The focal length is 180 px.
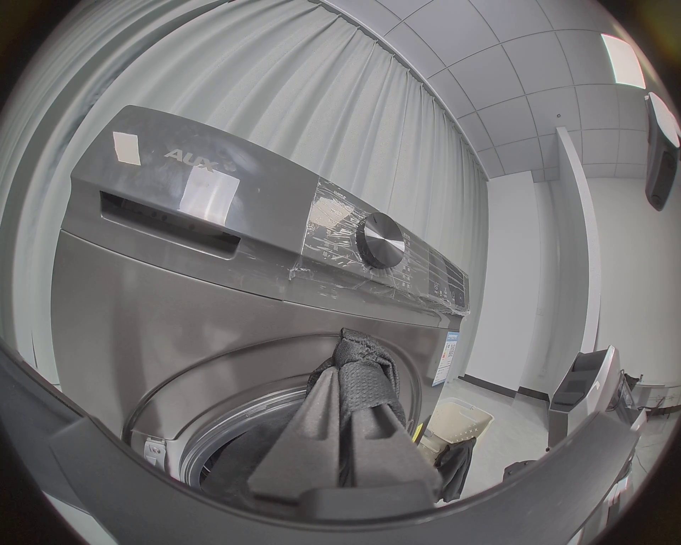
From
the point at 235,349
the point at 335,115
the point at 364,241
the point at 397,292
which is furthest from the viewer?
the point at 335,115

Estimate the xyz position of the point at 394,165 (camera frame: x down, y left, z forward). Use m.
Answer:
(-0.650, -0.329, 1.008)

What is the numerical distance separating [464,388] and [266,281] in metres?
2.443

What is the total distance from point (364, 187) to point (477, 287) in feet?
5.992

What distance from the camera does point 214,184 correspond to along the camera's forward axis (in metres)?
0.116

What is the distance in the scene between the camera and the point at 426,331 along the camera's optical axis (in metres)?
0.278

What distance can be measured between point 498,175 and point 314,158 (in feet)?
9.700

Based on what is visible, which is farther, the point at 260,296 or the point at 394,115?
the point at 394,115

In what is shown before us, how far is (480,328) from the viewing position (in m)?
1.870

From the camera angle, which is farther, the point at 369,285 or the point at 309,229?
the point at 369,285

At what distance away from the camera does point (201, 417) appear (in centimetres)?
12.2

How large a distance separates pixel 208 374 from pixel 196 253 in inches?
4.20

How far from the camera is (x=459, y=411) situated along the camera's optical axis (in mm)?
670

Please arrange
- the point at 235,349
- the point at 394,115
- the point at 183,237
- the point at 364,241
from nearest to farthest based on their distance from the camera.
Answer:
the point at 183,237 → the point at 235,349 → the point at 364,241 → the point at 394,115

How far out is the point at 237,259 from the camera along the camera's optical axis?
5.24 inches

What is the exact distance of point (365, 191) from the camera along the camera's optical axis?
0.896 m

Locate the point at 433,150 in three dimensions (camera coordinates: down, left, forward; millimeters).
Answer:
(-1014, -782, 1273)

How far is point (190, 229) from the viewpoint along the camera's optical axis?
0.378 feet

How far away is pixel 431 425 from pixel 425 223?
1200 millimetres

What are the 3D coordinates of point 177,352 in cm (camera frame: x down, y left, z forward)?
(6.6, 13.2, 11.2)

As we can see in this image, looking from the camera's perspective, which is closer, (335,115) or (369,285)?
(369,285)

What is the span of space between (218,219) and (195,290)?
5.7 centimetres

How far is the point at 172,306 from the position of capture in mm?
110
